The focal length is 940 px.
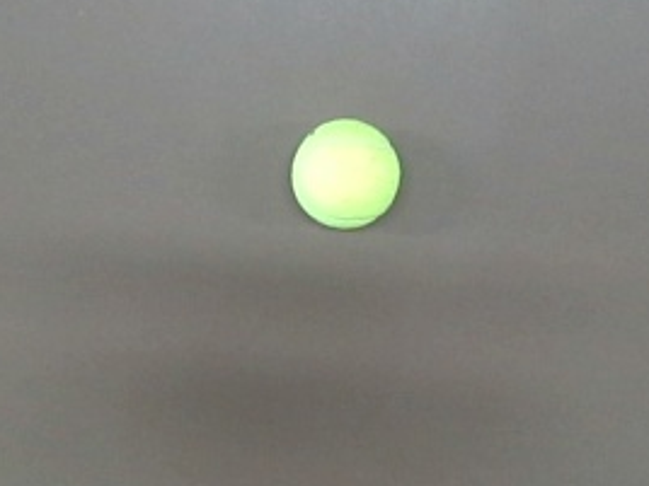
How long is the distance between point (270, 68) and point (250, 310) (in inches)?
6.23

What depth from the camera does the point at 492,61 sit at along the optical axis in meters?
0.582

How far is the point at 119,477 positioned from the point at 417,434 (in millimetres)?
205

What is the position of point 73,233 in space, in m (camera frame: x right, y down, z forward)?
(-0.165, -0.007, 0.615)

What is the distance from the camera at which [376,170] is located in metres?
0.555

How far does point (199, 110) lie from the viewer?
595mm

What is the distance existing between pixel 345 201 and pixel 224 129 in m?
0.097

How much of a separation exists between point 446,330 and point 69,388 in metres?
0.256

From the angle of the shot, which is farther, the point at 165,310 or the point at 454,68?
the point at 165,310

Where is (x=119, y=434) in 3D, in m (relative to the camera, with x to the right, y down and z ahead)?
(-0.139, 0.129, 0.641)

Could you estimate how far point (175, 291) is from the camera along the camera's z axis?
62.0cm

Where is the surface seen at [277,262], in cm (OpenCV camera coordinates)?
(-3.1, 1.2, 61.3)

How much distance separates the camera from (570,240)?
603 millimetres

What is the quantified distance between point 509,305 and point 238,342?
0.179 meters

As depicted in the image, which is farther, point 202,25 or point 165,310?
point 165,310

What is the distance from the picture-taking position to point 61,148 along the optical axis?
603 millimetres

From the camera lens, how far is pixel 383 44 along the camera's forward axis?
58.2 centimetres

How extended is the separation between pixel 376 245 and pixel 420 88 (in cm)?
10.4

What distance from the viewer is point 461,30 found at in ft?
1.898

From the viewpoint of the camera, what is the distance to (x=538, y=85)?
583 millimetres
